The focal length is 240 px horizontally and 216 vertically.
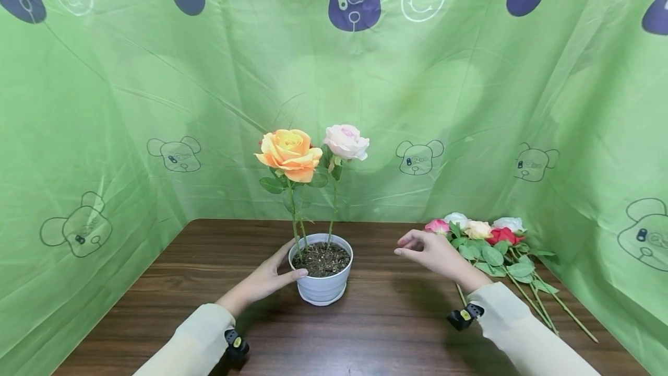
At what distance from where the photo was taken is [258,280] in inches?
16.92

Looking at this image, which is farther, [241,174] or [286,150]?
[241,174]

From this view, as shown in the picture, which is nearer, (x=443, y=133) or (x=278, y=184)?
(x=278, y=184)

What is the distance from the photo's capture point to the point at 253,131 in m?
0.597

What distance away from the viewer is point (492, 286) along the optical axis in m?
0.371

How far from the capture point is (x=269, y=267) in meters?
0.454

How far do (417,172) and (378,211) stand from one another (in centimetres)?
17.7

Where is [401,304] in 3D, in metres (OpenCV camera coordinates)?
(0.139, 0.276, 0.515)

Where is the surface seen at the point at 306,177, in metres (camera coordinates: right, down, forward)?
(-0.043, -0.016, 0.348)

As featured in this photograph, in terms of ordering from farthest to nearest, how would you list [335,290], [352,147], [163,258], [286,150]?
[163,258]
[335,290]
[352,147]
[286,150]

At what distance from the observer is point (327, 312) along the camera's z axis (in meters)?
0.498

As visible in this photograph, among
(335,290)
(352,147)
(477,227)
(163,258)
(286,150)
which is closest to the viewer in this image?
(286,150)

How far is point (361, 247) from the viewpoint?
2.144 feet

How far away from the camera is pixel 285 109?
22.02 inches

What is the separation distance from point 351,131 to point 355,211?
38.6 centimetres

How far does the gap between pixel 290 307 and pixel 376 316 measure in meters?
0.179

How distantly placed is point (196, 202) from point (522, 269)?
0.898 metres

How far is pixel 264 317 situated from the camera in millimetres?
485

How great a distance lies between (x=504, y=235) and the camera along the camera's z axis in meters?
0.653

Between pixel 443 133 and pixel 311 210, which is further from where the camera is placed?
pixel 311 210

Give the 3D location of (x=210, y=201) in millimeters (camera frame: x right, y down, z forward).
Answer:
(-381, 49, 738)

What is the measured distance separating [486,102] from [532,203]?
0.337m

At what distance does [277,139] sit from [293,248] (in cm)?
27.2
